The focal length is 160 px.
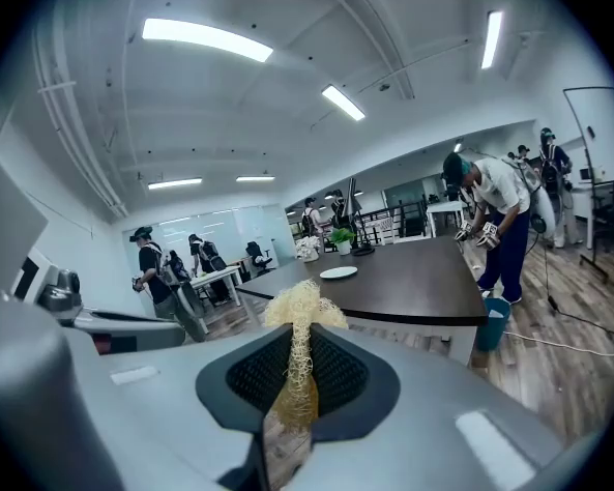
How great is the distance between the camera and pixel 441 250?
23.04 inches

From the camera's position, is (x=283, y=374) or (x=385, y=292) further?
(x=385, y=292)

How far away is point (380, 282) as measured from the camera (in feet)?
1.637

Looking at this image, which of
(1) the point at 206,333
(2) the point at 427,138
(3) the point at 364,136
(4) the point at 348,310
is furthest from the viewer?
(3) the point at 364,136

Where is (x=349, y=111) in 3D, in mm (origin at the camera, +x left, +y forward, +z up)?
(-721, 2160, 2277)

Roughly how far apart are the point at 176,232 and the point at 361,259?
4.521 meters

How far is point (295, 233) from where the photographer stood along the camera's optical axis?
5702 mm

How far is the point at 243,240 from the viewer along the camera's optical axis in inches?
182.94

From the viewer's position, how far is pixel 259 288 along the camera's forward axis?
828 millimetres

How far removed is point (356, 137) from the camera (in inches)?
132.50

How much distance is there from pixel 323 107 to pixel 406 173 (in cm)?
276.1

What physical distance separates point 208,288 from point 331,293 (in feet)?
11.494

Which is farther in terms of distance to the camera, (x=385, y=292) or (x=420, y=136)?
(x=420, y=136)

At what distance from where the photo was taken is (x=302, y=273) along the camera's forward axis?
0.905 metres

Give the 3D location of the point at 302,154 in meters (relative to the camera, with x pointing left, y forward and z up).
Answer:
(0.121, 4.399, 2.748)

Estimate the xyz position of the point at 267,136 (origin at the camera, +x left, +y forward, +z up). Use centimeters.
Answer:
(94.9, 334.1, 266.9)

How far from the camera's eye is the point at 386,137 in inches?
117.81

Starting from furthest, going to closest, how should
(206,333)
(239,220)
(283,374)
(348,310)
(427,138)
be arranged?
(239,220) → (427,138) → (206,333) → (348,310) → (283,374)

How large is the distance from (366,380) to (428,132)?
4259 mm

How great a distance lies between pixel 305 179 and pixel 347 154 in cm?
152.1

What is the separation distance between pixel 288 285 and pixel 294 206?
504.5 cm

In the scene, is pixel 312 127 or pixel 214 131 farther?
pixel 312 127

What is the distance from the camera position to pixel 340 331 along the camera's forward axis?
0.087 metres
